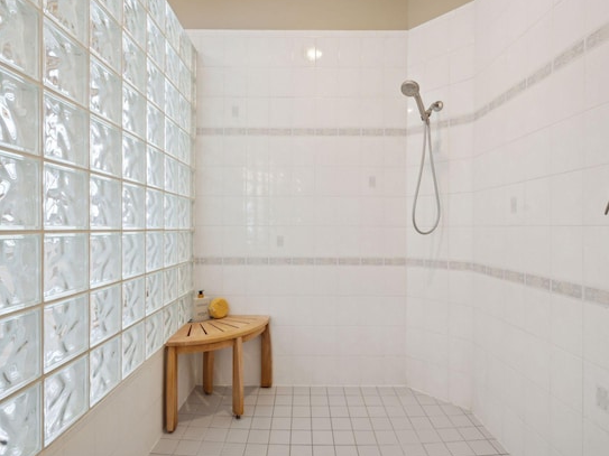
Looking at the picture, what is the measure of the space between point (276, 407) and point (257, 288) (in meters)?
0.69

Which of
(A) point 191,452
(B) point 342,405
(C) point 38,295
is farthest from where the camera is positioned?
(B) point 342,405

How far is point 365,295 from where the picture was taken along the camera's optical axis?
7.46 ft

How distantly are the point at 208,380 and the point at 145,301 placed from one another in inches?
34.9

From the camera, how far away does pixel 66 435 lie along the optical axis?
102 cm

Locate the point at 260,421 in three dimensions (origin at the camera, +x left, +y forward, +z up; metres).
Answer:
(0.23, 1.86, -1.01)

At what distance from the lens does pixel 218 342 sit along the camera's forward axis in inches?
72.5

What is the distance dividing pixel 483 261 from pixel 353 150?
1.00 metres

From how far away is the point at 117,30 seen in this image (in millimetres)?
1260

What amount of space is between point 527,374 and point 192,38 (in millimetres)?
2564

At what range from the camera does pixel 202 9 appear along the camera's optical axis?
2229 mm

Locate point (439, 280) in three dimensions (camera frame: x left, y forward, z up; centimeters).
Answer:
(-80, 210, -31)

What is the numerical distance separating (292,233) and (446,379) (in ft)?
4.14

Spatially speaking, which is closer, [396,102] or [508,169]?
[508,169]

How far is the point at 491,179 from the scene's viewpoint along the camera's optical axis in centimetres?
177

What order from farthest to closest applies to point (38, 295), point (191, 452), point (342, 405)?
point (342, 405)
point (191, 452)
point (38, 295)

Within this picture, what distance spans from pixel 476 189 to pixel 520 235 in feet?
1.49

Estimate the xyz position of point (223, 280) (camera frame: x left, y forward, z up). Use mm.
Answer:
(514, 2258, -335)

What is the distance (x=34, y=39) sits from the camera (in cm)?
87

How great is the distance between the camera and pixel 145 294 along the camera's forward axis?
1522 mm

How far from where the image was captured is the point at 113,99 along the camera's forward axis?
1246mm

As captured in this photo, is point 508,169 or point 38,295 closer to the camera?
point 38,295

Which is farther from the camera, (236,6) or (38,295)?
(236,6)
